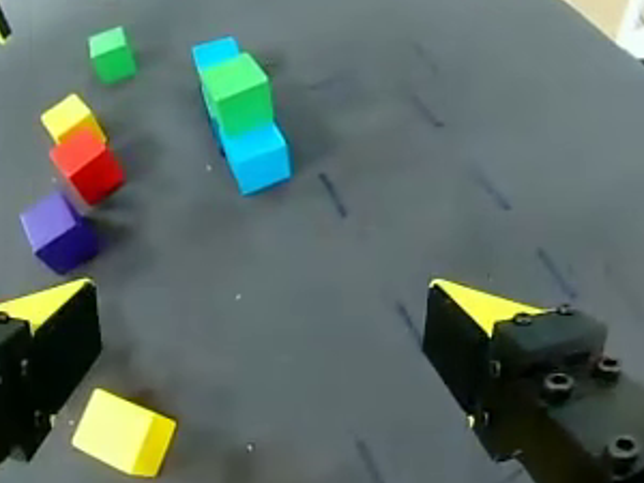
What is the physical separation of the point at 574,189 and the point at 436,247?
99mm

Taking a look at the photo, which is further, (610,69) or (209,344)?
(610,69)

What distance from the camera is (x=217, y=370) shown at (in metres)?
0.208

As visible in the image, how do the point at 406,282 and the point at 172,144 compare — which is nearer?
the point at 406,282

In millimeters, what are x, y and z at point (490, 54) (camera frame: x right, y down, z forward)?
(132, -135, 309)

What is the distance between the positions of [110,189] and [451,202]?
0.204m

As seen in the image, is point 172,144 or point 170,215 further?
point 172,144

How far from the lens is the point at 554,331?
0.074 m

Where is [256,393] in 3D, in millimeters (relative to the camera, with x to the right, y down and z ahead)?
(-28, 72, 203)

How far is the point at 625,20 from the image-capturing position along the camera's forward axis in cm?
118.1

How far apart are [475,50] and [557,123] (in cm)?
8.9

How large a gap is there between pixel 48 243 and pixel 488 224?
9.31 inches

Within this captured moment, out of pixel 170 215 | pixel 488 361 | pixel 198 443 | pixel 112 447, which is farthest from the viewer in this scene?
pixel 170 215

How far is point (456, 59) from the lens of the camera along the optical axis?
0.308 meters

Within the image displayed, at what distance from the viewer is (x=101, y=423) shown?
0.165 metres

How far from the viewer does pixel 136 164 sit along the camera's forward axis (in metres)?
0.270

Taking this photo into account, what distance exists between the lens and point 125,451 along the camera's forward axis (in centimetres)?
16.0

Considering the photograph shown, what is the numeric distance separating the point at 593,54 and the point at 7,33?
465 mm

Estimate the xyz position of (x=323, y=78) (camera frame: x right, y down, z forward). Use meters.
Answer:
(0.002, -0.113, 0.303)

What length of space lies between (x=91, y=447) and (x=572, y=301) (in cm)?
23.6

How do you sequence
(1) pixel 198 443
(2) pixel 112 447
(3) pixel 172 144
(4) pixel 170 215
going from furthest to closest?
(3) pixel 172 144
(4) pixel 170 215
(1) pixel 198 443
(2) pixel 112 447

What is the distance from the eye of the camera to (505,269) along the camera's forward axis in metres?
0.227

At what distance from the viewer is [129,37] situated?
0.340m
